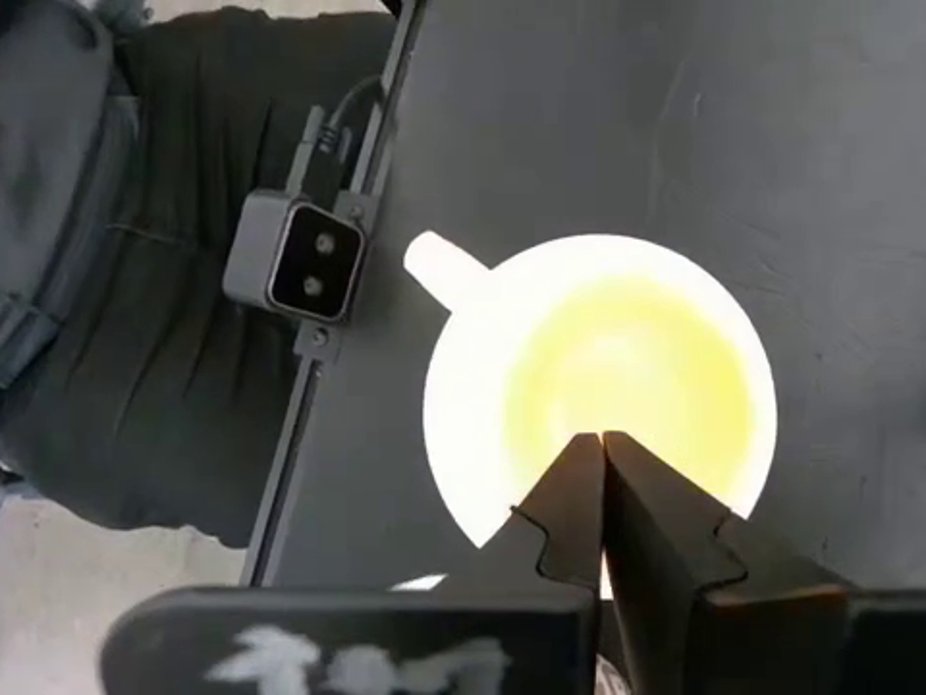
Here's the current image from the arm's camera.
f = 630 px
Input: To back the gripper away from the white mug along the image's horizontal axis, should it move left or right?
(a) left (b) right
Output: b
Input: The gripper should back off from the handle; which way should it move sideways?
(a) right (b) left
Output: a
